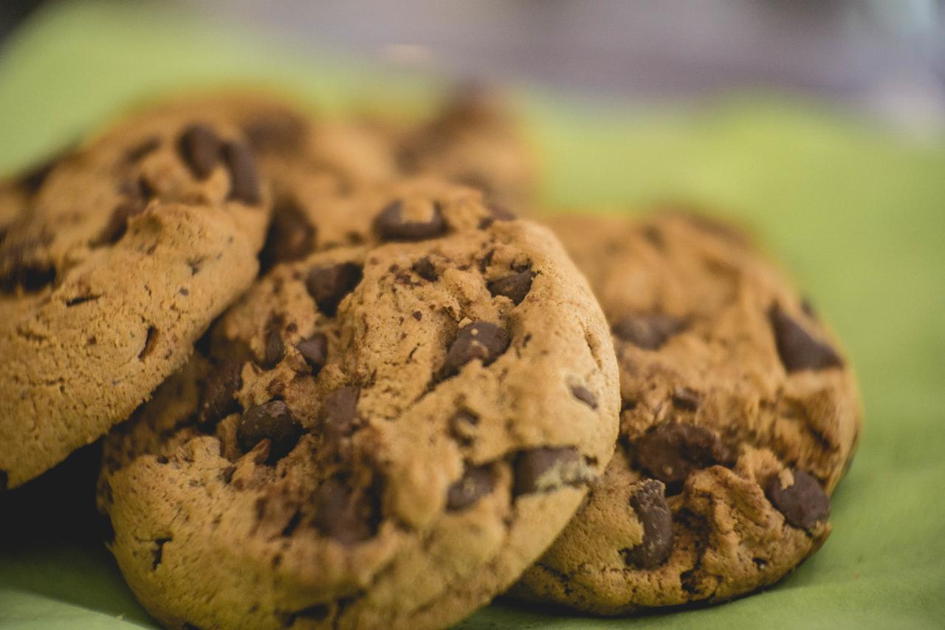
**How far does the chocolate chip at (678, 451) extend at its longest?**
0.4in

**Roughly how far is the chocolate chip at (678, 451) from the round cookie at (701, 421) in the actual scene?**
0.2in

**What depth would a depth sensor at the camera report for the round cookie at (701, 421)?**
5.1in

